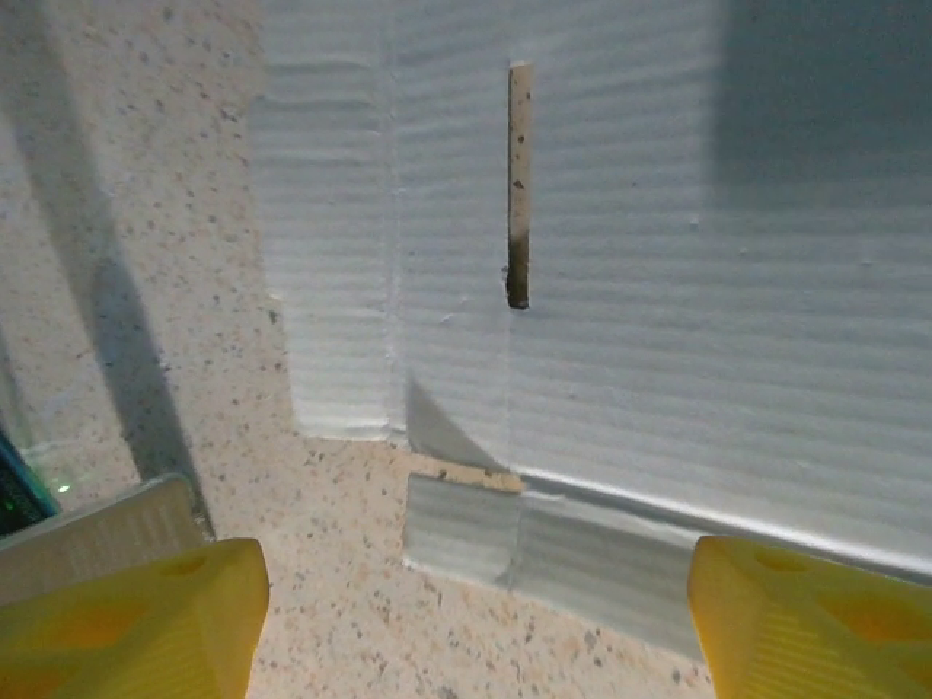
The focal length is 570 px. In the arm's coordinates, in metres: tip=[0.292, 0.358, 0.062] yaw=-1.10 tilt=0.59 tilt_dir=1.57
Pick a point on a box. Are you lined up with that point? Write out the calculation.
Box: pixel (612, 219)
Going straight down, the gripper lands at: (578, 470)
Gap right in the picture ≈ 0.006 m
Gap up in the picture ≈ 0.056 m
Picture right, in the arm's axes = (cos(yaw), sin(yaw)) = (cos(-1.10), sin(-1.10)) = (0.454, -0.891)
Picture up, in the arm's axes = (-sin(yaw), cos(yaw)) = (0.891, 0.454)
Move = gap right × picture right + gap up × picture up = 0.006 × (0.454, -0.891) + 0.056 × (0.891, 0.454) = (0.053, 0.020) m
New position = tip + move = (0.292, 0.358) + (0.053, 0.020) = (0.345, 0.378) m
Length of the move = √(0.053² + 0.020²) = 0.057 m
Lined up (within 0.02 m)? 0.057 ≥ 0.02, so no
